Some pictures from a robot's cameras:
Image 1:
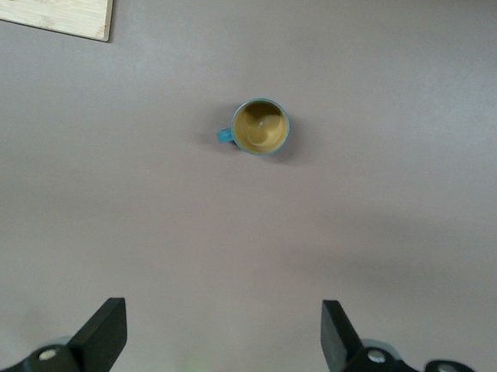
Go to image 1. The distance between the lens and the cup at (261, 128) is fifty-seven centimetres.
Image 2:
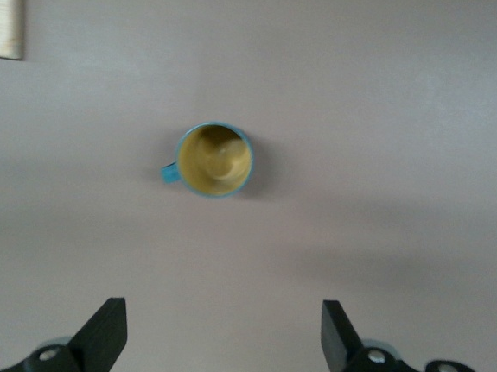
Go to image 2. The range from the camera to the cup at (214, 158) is forty-five centimetres.
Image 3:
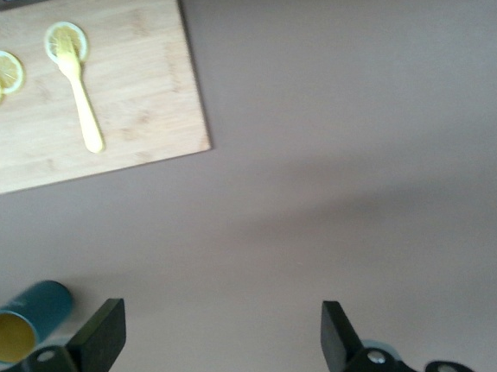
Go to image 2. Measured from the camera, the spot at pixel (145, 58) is forty-three centimetres away.
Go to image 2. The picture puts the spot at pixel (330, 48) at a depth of forty-two centimetres.
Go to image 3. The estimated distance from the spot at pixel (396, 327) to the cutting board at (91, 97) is fifty-nine centimetres.
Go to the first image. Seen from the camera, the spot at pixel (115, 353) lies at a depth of fourteen centimetres.
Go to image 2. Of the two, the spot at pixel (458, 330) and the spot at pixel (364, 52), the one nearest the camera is the spot at pixel (364, 52).
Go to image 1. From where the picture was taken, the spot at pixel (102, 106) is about fifty-eight centimetres away.
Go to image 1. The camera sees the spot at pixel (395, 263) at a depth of sixty-one centimetres.
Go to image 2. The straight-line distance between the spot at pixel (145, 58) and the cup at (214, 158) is sixteen centimetres.
